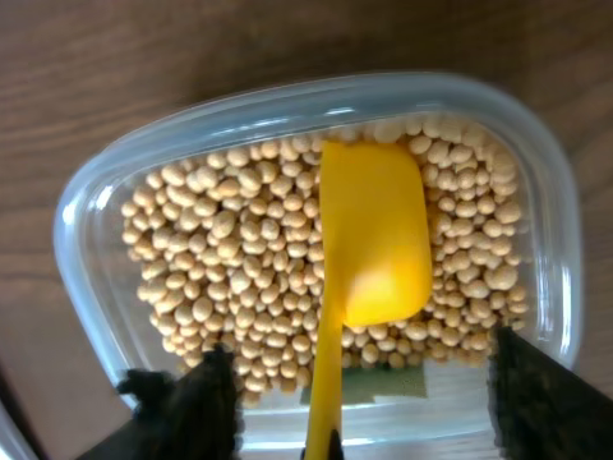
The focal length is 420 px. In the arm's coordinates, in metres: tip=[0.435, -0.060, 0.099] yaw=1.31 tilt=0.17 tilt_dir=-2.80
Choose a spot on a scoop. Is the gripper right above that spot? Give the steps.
Scoop: at (373, 205)
Spot straight below the gripper: (362, 307)
Offset right in the picture ≈ 0.002 m
Offset up in the picture ≈ 0.032 m
Picture right, in the arm's axes = (cos(yaw), sin(yaw)) = (cos(1.31), sin(1.31)) = (0.258, 0.966)
Picture up, in the arm's axes = (-sin(yaw), cos(yaw)) = (-0.966, 0.258)
Move = offset right * picture right + offset up * picture up = 0.002 * (0.258, 0.966) + 0.032 * (-0.966, 0.258) = (-0.030, 0.010) m
Target = tip + move = (0.435, -0.060) + (-0.030, 0.010) = (0.405, -0.050) m
Distance to move = sqrt((-0.030)^2 + 0.010^2) = 0.032 m
Lined up (within 0.02 m)? 0.032 >= 0.02, so no
